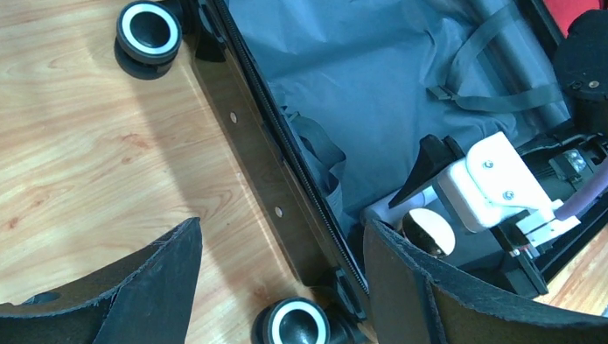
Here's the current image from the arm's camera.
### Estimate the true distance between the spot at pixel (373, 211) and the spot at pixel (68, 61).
32.1 centimetres

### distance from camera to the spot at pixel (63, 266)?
28.0 centimetres

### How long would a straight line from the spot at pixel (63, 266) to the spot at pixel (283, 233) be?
17.8 centimetres

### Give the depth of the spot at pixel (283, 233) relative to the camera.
33.5 centimetres

